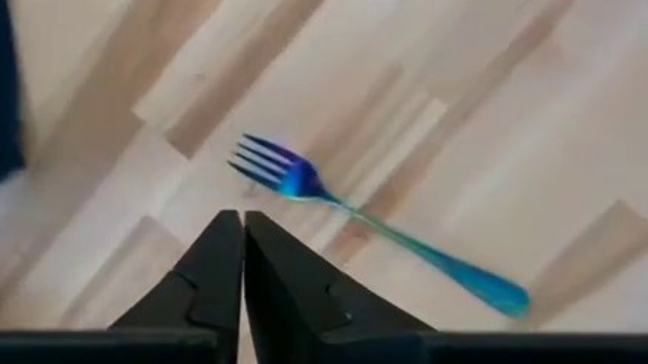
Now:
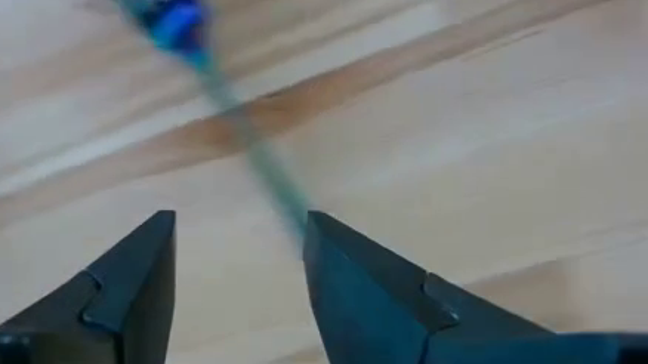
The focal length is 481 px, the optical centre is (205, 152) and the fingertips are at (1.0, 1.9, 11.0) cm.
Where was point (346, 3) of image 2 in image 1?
[382, 131]
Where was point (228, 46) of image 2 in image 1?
[334, 181]
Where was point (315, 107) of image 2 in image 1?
[399, 196]
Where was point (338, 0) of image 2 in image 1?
[376, 132]
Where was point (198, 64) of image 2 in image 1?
[324, 197]
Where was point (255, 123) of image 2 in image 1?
[372, 215]
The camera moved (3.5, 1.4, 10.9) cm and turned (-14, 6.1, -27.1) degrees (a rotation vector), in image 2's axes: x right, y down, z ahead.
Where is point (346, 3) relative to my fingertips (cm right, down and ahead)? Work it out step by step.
Match in image 1: (382, 131)
Lens distortion: small
Without the rotation = (382, 131) rotated by (14, -6.1, 27.1) degrees = (348, 89)
Shift in y = 89 - 3 = 86 px
Pixels from centre = 89 - 152 = -63 px
Depth = (focal length * move down - pixels from centre * move ahead) / shift = (481 * 1.4 - (-63) * 10.9) / 86 = (673.4 - (-686.7)) / 86 = 1360.1 / 86 = 15.8 cm
Right of the camera = (x - centre x) * depth / focal length = (346 - 205) * 15.8 / 481 = 4.6 cm
Down from the camera = (y - centre y) * depth / focal length = (3 - 152) * 15.8 / 481 = -4.9 cm
Offset = (right, down, depth) - fingertips = (4.6, -4.9, 15.8) - (1.0, 1.9, 11.0) = (3.6, -6.8, 4.8) cm
Between the fingers? no
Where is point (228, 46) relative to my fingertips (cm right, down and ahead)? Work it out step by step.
Match in image 1: (334, 181)
Lens distortion: small
Without the rotation = (334, 181) rotated by (14, -6.1, 27.1) degrees = (283, 111)
Shift in y = 111 - 46 = 65 px
Pixels from centre = 111 - 152 = -41 px
Depth = (focal length * move down - pixels from centre * move ahead) / shift = (481 * 1.4 - (-41) * 10.9) / 65 = (673.4 - (-446.9)) / 65 = 1120.3 / 65 = 17.2 cm
Right of the camera = (x - centre x) * depth / focal length = (228 - 205) * 17.2 / 481 = 0.8 cm
Down from the camera = (y - centre y) * depth / focal length = (46 - 152) * 17.2 / 481 = -3.8 cm
Offset = (right, down, depth) - fingertips = (0.8, -3.8, 17.2) - (1.0, 1.9, 11.0) = (-0.2, -5.7, 6.2) cm
Between the fingers? no
